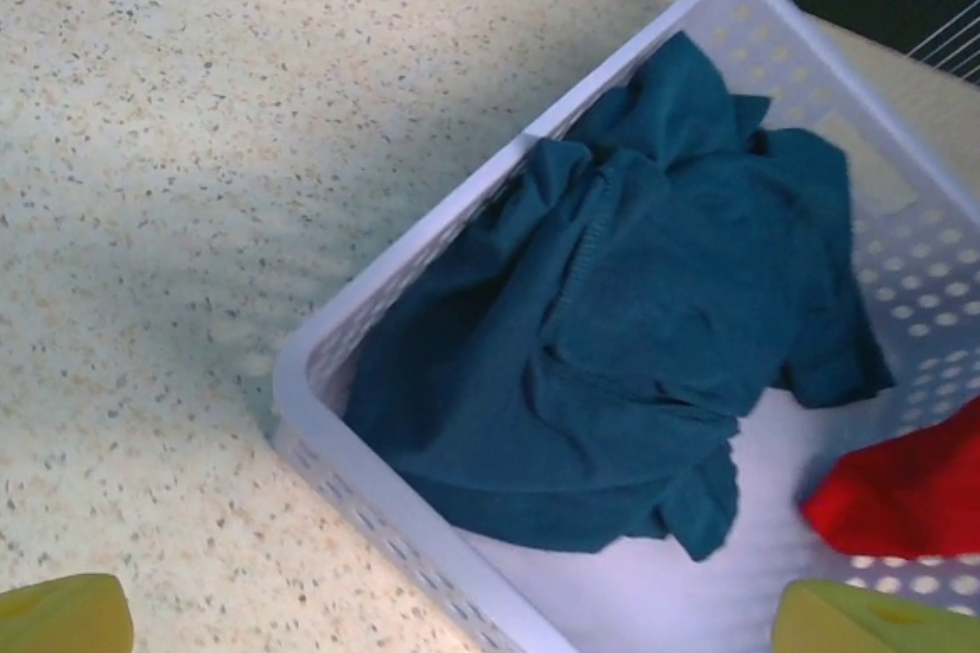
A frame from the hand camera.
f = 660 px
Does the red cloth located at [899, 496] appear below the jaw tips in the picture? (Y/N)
N
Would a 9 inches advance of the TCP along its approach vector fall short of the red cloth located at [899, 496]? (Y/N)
N
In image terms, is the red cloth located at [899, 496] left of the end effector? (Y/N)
N
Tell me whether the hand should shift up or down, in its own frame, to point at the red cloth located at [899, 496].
down
